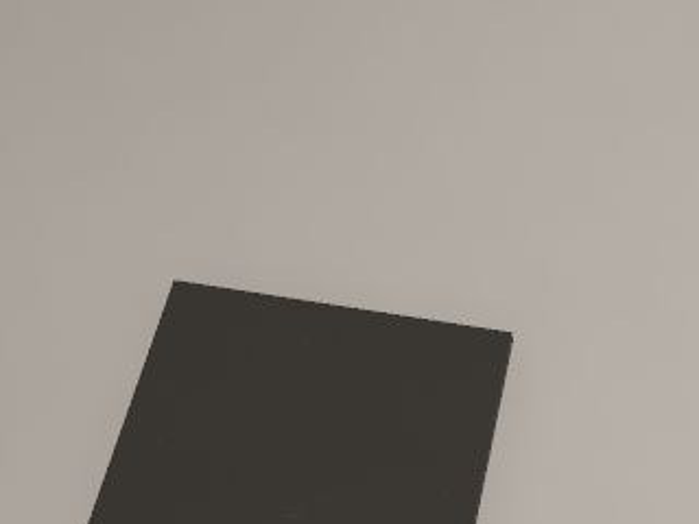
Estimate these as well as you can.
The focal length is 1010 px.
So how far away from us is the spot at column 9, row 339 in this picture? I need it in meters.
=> 0.257
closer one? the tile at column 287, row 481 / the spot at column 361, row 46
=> tile at column 287, row 481
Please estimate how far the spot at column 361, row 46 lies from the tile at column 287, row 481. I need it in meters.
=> 0.120
